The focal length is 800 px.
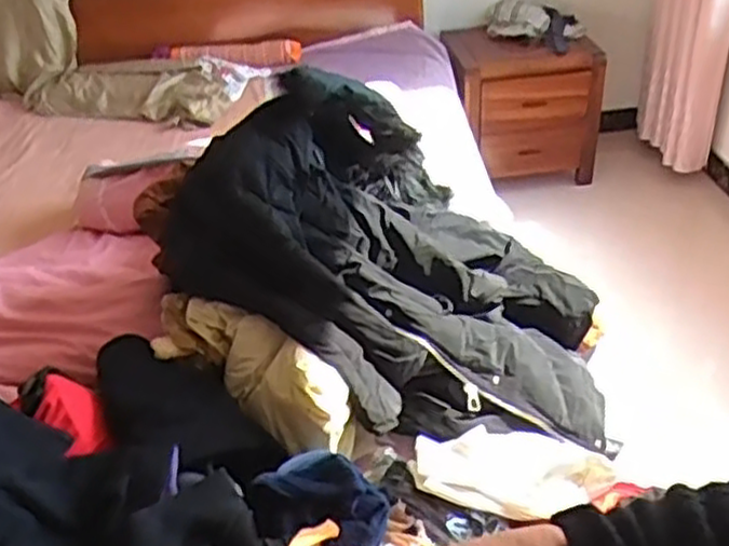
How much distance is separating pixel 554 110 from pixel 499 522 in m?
1.854

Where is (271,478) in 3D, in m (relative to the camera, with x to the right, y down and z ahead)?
(-0.116, 0.259, 1.015)

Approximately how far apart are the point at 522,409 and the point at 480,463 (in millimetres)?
164

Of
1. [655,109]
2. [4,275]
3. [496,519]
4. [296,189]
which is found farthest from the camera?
[655,109]

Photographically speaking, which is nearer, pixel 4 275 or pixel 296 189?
pixel 296 189

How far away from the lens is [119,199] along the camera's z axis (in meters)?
1.595

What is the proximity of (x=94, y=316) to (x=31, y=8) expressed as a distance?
3.553 ft

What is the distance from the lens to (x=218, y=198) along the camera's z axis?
1110 millimetres

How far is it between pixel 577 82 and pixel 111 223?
5.162 ft

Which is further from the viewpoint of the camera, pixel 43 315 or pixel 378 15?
pixel 378 15

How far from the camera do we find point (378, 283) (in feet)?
3.780

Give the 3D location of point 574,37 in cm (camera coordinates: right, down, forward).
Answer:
(60.7, -68.4, 230.8)

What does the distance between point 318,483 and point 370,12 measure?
1.644 metres

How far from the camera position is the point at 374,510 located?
0.975 m

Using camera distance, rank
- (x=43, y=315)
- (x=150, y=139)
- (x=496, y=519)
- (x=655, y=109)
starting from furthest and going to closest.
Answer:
1. (x=655, y=109)
2. (x=150, y=139)
3. (x=43, y=315)
4. (x=496, y=519)

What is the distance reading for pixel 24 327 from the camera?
4.262 ft

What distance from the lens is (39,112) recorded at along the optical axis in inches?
84.25

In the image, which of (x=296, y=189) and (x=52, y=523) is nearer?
(x=52, y=523)

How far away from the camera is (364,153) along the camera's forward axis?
1240mm

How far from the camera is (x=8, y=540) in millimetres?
832

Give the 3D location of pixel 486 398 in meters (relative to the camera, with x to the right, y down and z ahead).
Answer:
(0.179, 0.185, 1.173)

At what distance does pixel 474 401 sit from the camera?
1.170 m

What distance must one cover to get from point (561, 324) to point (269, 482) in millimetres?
604
